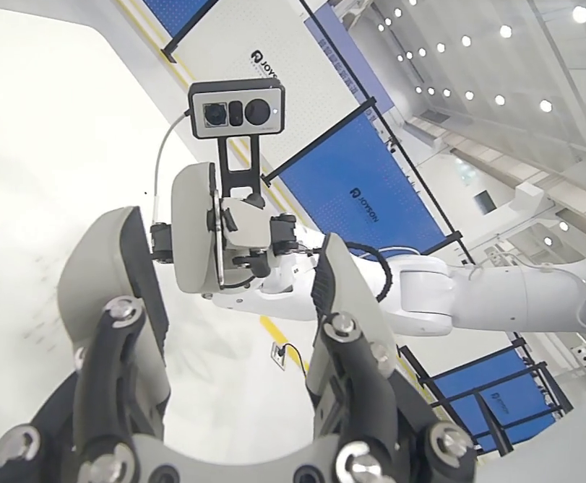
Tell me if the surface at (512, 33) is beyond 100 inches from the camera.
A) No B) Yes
B)
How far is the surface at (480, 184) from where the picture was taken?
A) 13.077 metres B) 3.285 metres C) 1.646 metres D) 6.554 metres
D)
